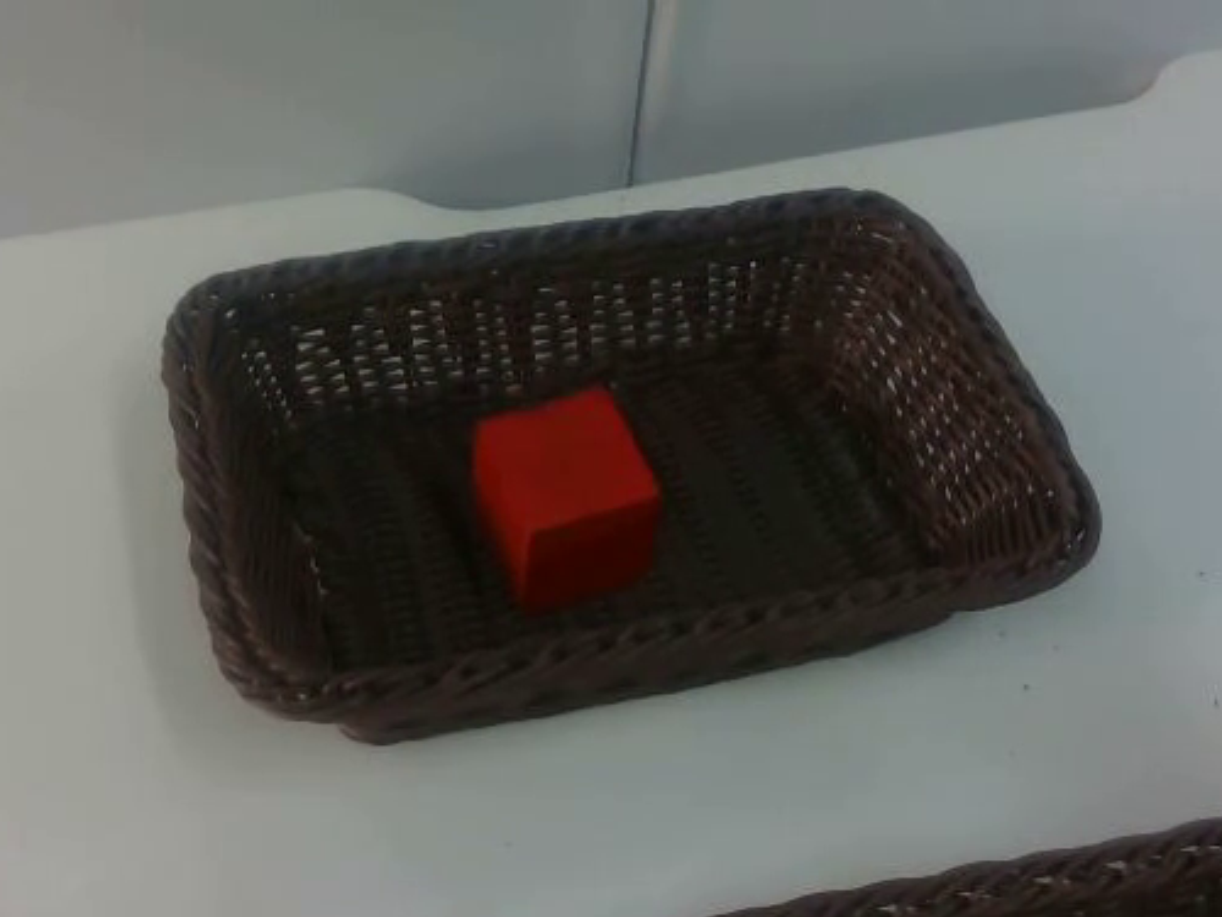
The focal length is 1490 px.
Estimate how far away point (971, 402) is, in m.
0.54
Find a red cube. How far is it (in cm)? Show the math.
Location: (565, 497)
Edges: (537, 407), (599, 592)
Size in the image = √((599 − 537)² + (592 − 407)²) = 195 px
True size ≈ 6.8 cm
Depth = focal length × true size / size in the image = 1490 × 6.8 / 195 = 52.0 cm
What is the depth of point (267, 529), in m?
0.51
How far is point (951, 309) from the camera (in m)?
0.56
